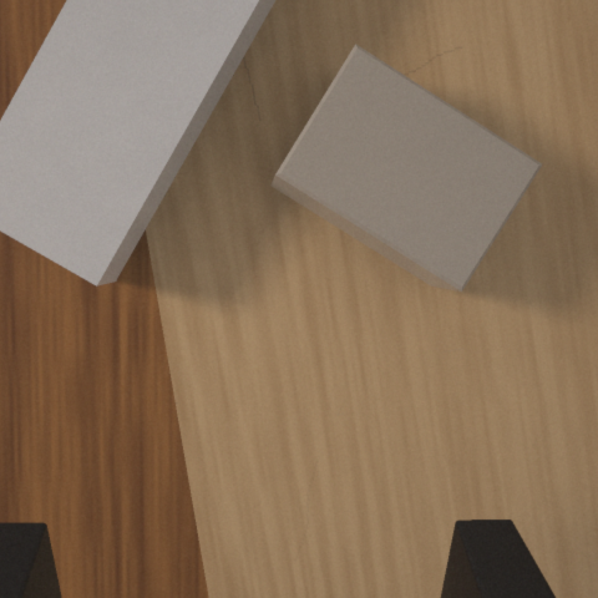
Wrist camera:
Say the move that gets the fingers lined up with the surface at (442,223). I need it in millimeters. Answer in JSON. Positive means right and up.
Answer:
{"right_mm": 52, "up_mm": 28}
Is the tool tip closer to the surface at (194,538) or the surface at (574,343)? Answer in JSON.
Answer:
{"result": "surface at (194,538)"}
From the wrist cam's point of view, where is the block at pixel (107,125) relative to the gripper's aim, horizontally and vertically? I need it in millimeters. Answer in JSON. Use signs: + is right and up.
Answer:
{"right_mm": -39, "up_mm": 51}
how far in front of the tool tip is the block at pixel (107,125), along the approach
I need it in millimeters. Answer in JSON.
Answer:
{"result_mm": 103}
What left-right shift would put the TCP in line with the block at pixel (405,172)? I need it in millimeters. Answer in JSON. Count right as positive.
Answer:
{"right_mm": 42}
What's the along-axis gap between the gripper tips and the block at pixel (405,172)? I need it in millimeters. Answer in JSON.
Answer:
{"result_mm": 94}
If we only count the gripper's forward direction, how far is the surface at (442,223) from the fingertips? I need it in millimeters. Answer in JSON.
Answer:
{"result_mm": 89}
